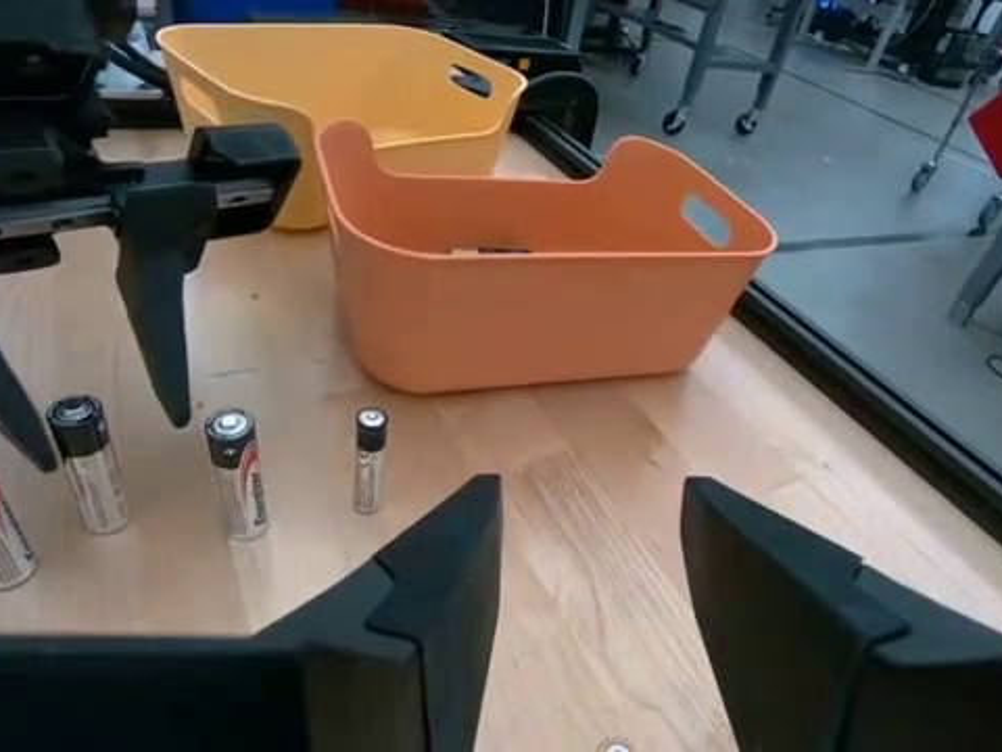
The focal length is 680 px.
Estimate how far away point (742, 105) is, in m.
4.289
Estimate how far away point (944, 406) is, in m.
2.019
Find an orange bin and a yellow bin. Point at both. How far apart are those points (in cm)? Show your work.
Orange bin: pixel (520, 283), depth: about 26.4 cm
Yellow bin: pixel (299, 76), depth: about 46.4 cm
Offset across the image: about 23.1 cm
Depth offset = 46.4 - 26.4 = 20.0 cm
Straight-line distance = sqrt(offset across the image^2 + depth offset^2) = sqrt(23.1^2 + 20.0^2) = 30.6 cm
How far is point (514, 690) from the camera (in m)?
0.207
